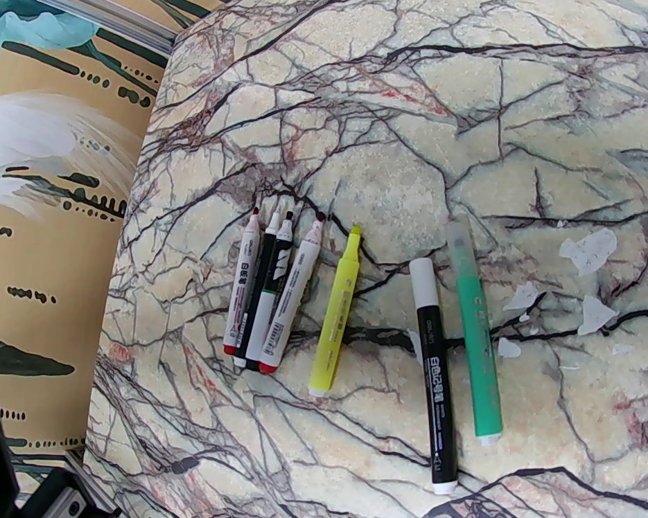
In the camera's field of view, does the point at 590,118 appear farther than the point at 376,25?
No

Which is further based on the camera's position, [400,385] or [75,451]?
[75,451]

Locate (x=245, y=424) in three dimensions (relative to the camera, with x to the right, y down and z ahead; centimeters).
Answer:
(-6.4, 13.8, 36.9)

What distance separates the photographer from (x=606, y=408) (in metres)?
0.200

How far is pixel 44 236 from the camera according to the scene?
60.1cm

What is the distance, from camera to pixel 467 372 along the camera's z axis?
0.857ft

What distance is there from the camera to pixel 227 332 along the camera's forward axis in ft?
1.271

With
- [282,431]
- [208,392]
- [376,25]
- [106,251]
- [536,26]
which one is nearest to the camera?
[536,26]

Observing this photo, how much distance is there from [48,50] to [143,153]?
0.253 metres

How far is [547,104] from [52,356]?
0.698 meters

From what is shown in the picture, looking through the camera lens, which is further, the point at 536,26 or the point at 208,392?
the point at 208,392

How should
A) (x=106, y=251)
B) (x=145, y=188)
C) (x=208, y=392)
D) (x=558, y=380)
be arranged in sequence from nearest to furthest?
(x=558, y=380) → (x=208, y=392) → (x=145, y=188) → (x=106, y=251)

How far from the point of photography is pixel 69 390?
0.627m

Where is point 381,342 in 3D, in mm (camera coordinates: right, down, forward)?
(39, 55, 306)

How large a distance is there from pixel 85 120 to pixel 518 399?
2.296 feet

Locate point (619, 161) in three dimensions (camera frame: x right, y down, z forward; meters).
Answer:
(0.175, -0.059, 0.224)

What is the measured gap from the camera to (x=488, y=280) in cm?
26.8

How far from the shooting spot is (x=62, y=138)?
0.617m

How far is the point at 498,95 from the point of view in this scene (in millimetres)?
287

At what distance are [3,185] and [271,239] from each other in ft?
1.503

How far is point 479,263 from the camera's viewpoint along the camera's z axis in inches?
10.80

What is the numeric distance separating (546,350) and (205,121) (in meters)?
0.453

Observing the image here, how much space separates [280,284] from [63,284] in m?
0.439
